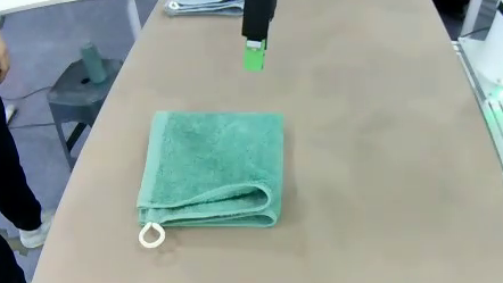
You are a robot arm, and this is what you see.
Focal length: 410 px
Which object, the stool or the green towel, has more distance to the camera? stool
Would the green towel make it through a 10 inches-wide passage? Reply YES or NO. YES
